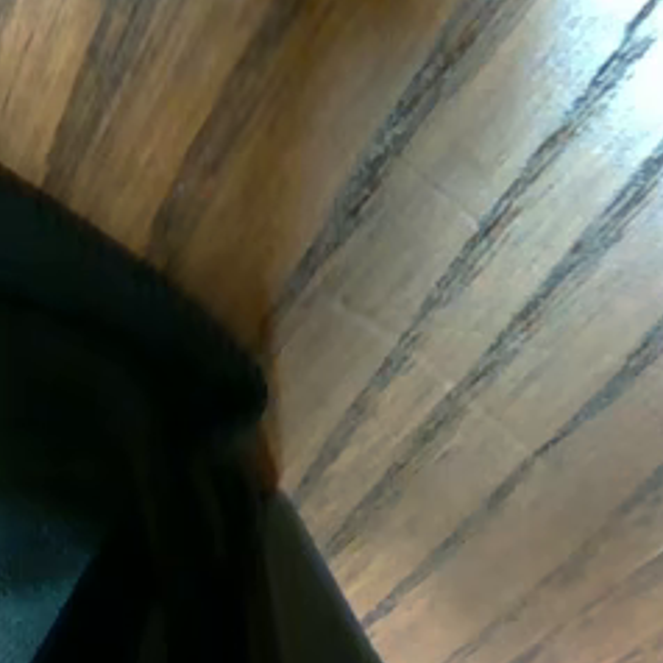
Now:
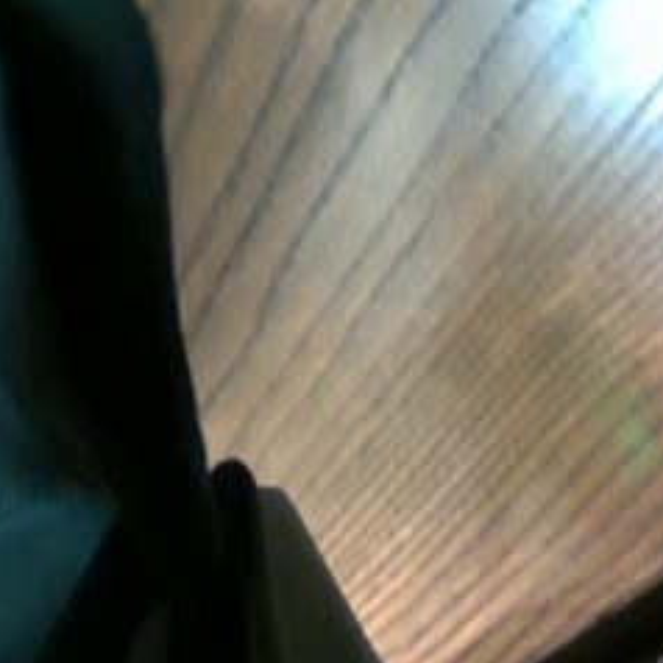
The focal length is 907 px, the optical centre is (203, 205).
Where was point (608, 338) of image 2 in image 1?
out of view
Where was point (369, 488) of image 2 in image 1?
out of view
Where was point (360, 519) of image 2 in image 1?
out of view
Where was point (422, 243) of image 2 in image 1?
out of view
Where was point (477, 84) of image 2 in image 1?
[656, 496]
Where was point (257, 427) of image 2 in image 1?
out of view
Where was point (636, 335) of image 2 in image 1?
out of view
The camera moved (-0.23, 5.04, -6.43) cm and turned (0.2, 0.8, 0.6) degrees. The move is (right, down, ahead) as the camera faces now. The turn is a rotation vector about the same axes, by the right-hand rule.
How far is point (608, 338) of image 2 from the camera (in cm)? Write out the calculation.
Match in image 1: out of view, so can't triangulate
Estimated depth ≈ 18.8 cm
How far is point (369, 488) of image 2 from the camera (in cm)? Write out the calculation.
Match in image 1: out of view, so can't triangulate
Estimated depth ≈ 22.1 cm
